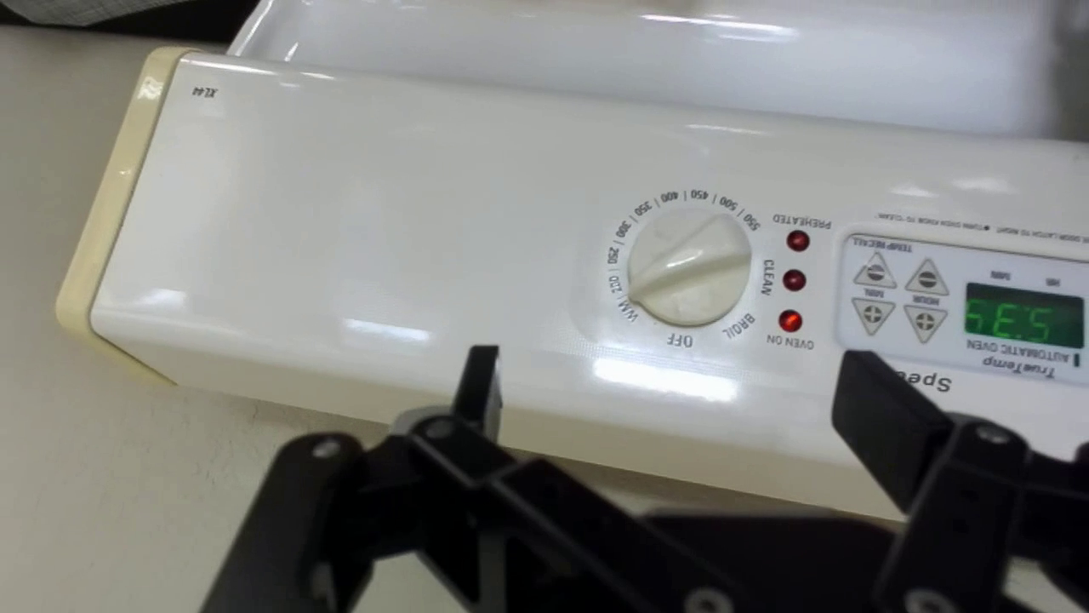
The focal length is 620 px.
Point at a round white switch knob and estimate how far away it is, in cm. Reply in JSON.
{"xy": [691, 268], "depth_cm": 25.5}
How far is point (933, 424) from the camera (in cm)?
12.5
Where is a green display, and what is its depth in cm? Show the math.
Position in the image: (1025, 316)
Opposite edges: (1021, 341), (1028, 290)
Size in pixels = √((1028 − 1021)² + (341 − 290)²) = 51 px
Physical size ≈ 2.1 cm
Depth = focal length × physical size ÷ size in pixels = 620 × 2.1 ÷ 51 = 25.5 cm
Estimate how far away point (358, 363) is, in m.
0.281
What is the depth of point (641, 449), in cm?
28.3
